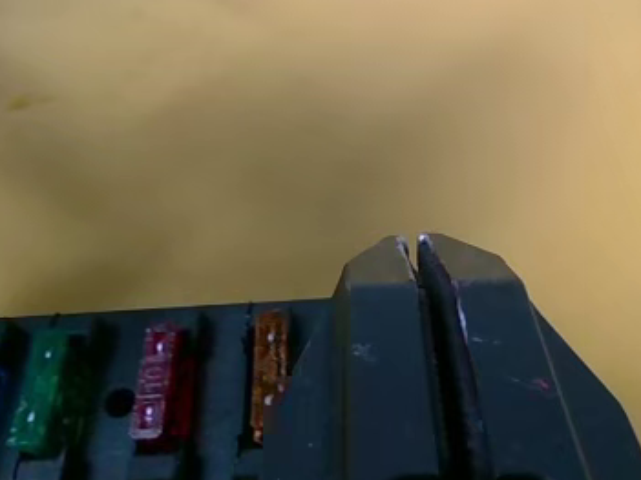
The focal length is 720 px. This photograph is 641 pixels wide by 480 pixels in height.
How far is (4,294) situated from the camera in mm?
159

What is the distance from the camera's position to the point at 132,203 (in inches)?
6.75

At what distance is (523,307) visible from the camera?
7.4 centimetres

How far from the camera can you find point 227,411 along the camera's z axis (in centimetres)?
11.4

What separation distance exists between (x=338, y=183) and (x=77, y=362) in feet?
0.244

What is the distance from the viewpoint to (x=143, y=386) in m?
0.111

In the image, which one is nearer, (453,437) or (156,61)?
(453,437)

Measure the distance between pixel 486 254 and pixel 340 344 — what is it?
1.13 inches

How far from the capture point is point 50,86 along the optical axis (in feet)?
0.649

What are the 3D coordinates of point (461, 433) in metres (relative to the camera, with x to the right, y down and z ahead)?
(0.012, 0.017, 0.064)

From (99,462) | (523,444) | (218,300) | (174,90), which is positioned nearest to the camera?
(523,444)

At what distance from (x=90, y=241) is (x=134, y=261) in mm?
13

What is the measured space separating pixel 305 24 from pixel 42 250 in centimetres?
9.5

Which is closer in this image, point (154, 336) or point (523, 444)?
point (523, 444)

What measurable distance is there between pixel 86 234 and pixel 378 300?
111mm

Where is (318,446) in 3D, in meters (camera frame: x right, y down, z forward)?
(0.000, 0.017, 0.062)

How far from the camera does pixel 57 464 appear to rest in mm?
108

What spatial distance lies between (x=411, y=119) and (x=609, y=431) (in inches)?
4.93

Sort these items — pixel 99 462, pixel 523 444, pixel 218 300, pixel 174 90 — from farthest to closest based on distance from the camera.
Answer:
pixel 174 90
pixel 218 300
pixel 99 462
pixel 523 444

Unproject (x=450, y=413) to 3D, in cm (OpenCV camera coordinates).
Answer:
(1.2, 1.6, 6.9)

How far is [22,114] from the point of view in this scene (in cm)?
19.3

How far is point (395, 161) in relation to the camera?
17.2cm
